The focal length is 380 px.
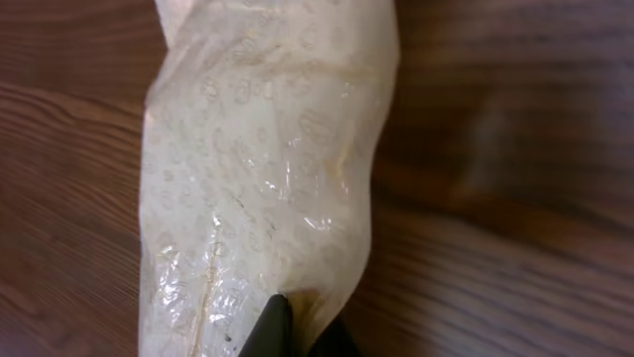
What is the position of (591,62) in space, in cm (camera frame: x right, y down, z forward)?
(7.2, -3.1, 9.9)

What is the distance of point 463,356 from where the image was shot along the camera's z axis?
0.126 metres

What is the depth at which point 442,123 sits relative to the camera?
120mm

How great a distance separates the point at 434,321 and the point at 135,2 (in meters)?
0.194

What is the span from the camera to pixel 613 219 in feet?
0.332

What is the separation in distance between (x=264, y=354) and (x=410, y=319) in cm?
8.1

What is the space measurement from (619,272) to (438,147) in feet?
0.194

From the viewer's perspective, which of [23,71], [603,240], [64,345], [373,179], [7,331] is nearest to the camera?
[603,240]

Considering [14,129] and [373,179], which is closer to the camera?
[373,179]

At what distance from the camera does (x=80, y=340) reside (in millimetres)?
251

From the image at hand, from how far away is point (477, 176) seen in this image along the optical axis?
0.117 m

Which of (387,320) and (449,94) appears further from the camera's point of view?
(387,320)

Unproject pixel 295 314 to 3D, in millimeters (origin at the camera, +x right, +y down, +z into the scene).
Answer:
(-5, 29, 81)

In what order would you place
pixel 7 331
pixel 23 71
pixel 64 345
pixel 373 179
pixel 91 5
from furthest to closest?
pixel 7 331 > pixel 64 345 > pixel 23 71 > pixel 91 5 > pixel 373 179

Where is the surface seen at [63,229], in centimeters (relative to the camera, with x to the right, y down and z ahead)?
(-16.7, 3.4, 24.3)

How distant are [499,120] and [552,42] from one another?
0.024 m

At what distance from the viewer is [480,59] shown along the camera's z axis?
11.2 cm

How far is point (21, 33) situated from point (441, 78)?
0.267 meters

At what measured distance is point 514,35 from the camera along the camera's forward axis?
0.107 m

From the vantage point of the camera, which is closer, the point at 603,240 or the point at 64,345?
the point at 603,240

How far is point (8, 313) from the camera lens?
1.000ft

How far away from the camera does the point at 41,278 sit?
268 mm
